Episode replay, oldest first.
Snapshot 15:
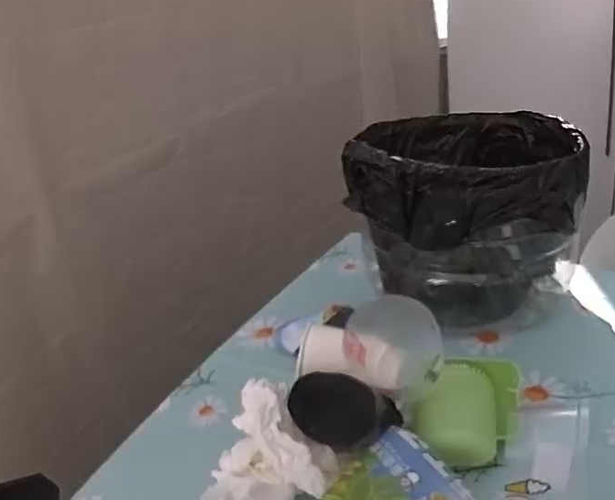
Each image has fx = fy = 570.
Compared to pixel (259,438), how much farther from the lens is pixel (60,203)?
25.8 cm farther.
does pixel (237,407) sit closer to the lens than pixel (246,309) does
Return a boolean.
True
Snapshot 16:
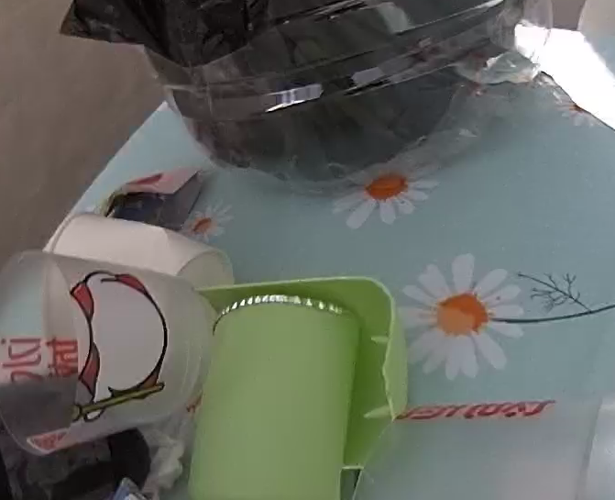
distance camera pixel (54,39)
Depth: 59.9 cm.
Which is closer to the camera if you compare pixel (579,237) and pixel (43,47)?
Going with pixel (579,237).
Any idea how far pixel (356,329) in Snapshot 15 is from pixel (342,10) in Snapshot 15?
Somewhere around 88.8 cm.
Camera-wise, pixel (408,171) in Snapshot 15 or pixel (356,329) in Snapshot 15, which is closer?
Pixel (356,329) in Snapshot 15 is in front.
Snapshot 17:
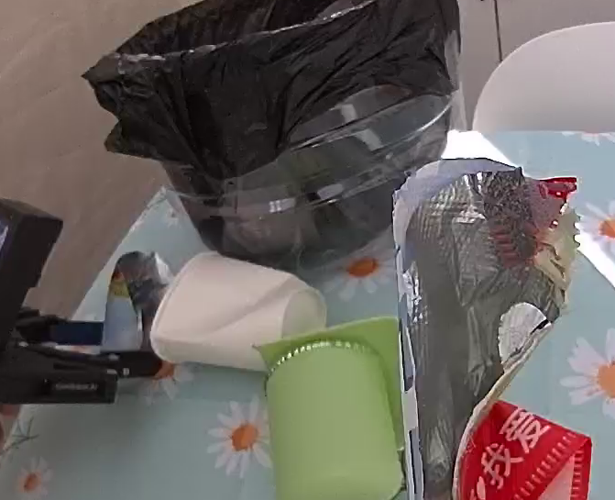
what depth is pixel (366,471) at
Maybe 24.5 cm.
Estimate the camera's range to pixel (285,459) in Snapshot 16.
Looks like 18.5 cm.
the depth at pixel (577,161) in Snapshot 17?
Somewhere near 43.5 cm.
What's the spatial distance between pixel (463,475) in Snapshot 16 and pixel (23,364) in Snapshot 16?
13.4 cm
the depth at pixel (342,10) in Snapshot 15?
Depth: 109.8 cm.
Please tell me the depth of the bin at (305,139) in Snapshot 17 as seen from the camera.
It's roughly 31.6 cm from the lens.
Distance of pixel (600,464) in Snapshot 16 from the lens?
Approximately 8.4 cm.
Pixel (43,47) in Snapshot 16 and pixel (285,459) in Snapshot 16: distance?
Straight line: 60.3 cm.
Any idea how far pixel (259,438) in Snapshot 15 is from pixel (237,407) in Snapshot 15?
Looks like 12.4 cm.
